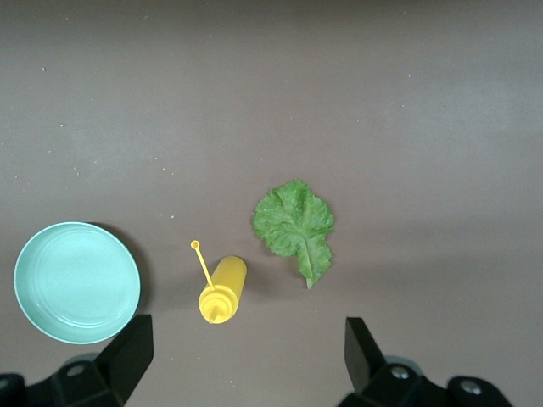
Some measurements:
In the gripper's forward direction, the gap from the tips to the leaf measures 355 millimeters.
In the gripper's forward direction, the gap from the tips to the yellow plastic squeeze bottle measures 216 millimeters.
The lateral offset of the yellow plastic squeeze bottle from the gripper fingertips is 48 millimeters left.
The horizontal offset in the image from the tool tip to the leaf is 44 millimeters right.
